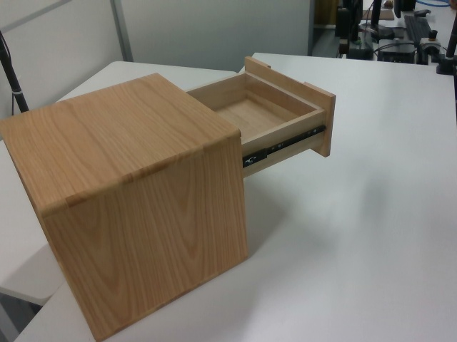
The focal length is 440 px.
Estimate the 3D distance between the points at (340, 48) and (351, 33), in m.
0.100
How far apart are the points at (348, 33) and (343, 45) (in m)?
0.030
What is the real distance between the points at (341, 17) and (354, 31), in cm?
13.1
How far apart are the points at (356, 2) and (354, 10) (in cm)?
3.0
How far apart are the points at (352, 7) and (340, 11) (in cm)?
3.9
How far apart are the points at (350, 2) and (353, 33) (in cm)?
12.4
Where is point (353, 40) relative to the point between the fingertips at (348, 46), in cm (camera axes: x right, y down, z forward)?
2.0, -2.4, 3.0
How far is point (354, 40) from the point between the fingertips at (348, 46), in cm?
4.3
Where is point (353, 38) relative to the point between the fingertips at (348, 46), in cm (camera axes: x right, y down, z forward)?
1.8, -2.9, 2.8
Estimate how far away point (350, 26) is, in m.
0.956
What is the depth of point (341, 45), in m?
0.975
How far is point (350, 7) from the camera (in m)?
0.939
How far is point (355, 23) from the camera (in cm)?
103.4
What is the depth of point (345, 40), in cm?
96.4
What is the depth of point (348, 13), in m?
0.919
